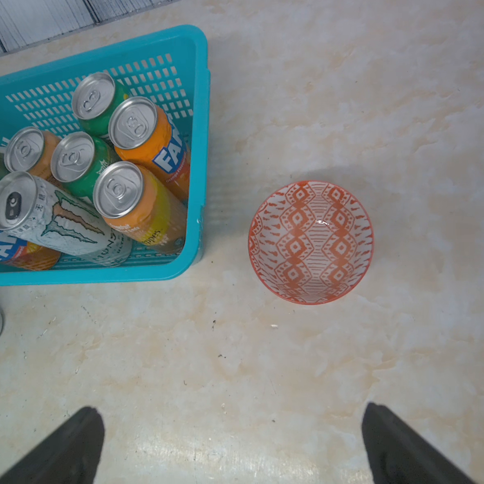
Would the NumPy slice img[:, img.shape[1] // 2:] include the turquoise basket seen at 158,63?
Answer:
no
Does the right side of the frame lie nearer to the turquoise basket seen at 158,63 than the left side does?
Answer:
no
